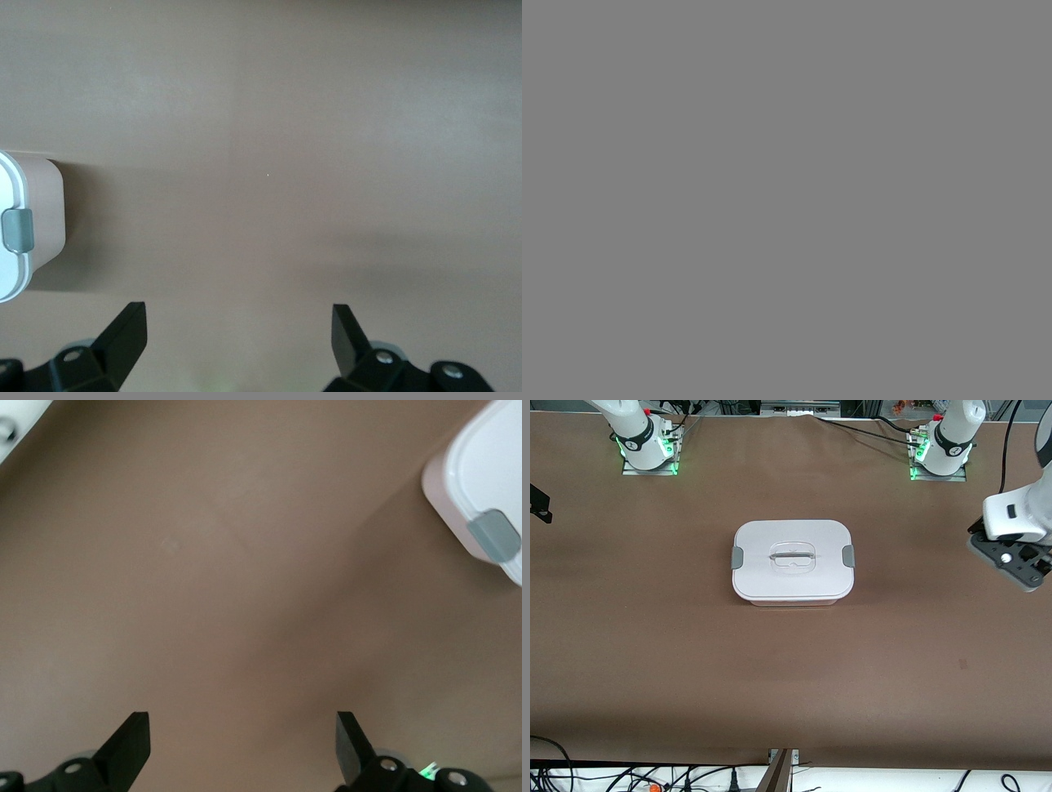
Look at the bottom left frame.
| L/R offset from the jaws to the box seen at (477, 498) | Right by 25.3cm |
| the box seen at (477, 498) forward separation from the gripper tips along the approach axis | 20.7cm |
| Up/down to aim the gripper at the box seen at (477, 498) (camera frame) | Up |
